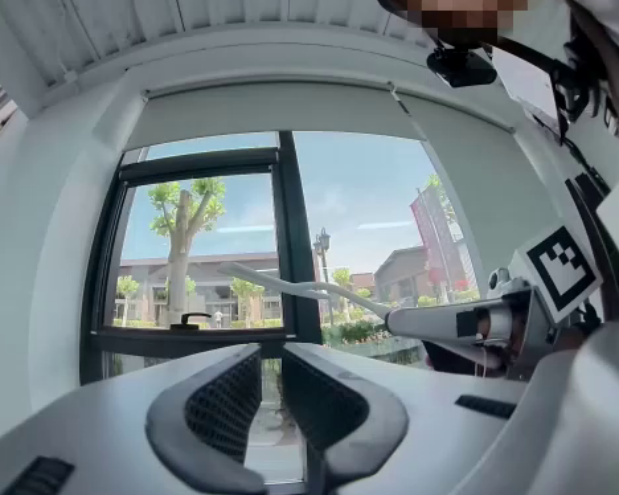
What distance is the surface at (282, 73) from the camera at? Answer: About 108.5 cm.
Answer this for the image: the surface at (409, 167) closer to the camera than the surface at (377, 219)? Answer yes or no. Answer: no
Report the depth value at the surface at (371, 278). Answer: Close to 88.8 cm.
In three-dimensional space, how far apart are the surface at (282, 73) and the surface at (371, 278)? Answer: Looks like 138.3 cm.
Say the depth of the surface at (442, 176). Answer: Approximately 120.3 cm.
How far off is the surface at (140, 105) from whoever took this picture? Answer: I'd estimate 86.7 cm.
Length of the straight line joining the surface at (409, 167) and the surface at (442, 176)? Answer: Estimated: 25.3 cm.
